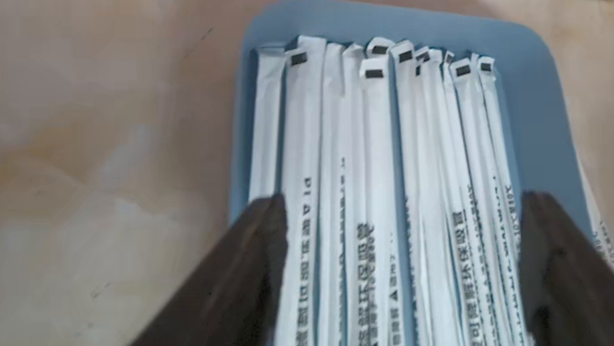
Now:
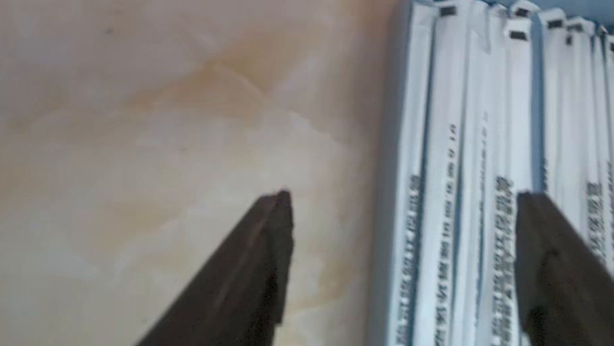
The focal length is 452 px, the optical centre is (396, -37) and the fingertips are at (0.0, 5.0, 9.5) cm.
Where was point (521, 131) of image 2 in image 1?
[382, 172]
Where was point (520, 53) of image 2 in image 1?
[377, 91]
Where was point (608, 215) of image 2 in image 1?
[475, 240]
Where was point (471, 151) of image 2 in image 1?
[328, 203]
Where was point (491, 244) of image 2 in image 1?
[355, 298]
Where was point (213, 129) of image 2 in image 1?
[11, 235]
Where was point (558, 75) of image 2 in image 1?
[411, 108]
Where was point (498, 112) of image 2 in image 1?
[356, 156]
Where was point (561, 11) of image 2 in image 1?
[409, 43]
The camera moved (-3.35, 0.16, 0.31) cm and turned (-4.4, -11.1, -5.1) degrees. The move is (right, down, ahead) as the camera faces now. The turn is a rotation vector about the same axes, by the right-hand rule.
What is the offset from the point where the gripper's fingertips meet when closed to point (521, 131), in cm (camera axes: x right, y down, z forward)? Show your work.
Match in image 1: (382, 172)
Lens distortion: small
With the camera's turn undone = (382, 172) rotated by (4.4, 11.1, 5.1) degrees = (452, 135)
Parallax in x = 452 − 521 = -69 px
Pixels from centre = 452 − 396 = 56 px
Depth = (focal length × move right − pixels from centre × move ahead) ÷ parallax = (452 × (-3.35) − 56 × 0.31) ÷ (-69) = (-1514.2 − 17.36) ÷ (-69) = -1531.56 ÷ (-69) = 22.2 cm
Right of the camera ≈ 6.1 cm
Down from the camera ≈ 7.8 cm
Offset = (right, down, depth) − fingertips = (6.1, 7.8, 22.2) − (0.0, 5.0, 9.5) = (6.1, 2.8, 12.7) cm
Between the fingers? no
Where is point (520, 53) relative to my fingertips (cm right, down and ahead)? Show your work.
Match in image 1: (377, 91)
Lens distortion: small
With the camera's turn undone = (377, 91) rotated by (4.4, 11.1, 5.1) degrees = (455, 57)
Parallax in x = 455 − 520 = -65 px
Pixels from centre = 455 − 396 = 59 px
Depth = (focal length × move right − pixels from centre × move ahead) ÷ parallax = (452 × (-3.35) − 59 × 0.31) ÷ (-65) = (-1514.2 − 18.29) ÷ (-65) = -1532.49 ÷ (-65) = 23.6 cm
Right of the camera ≈ 6.4 cm
Down from the camera ≈ 4.4 cm
Offset = (right, down, depth) − fingertips = (6.4, 4.4, 23.6) − (0.0, 5.0, 9.5) = (6.4, -0.6, 14.1) cm
Between the fingers? no
